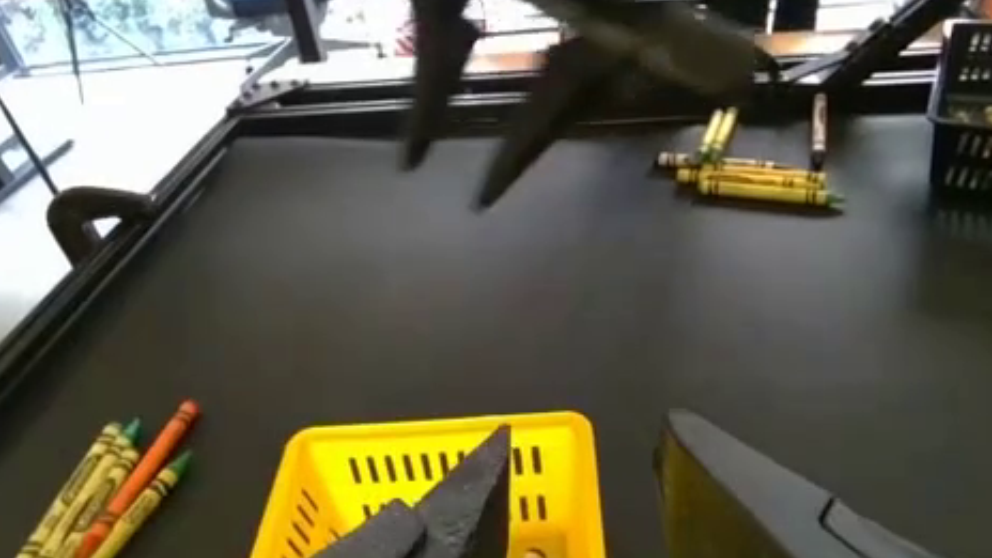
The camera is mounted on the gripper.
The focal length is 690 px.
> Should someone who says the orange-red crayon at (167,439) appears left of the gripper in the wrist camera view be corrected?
no
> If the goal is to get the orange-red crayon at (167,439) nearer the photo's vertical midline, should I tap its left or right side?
left
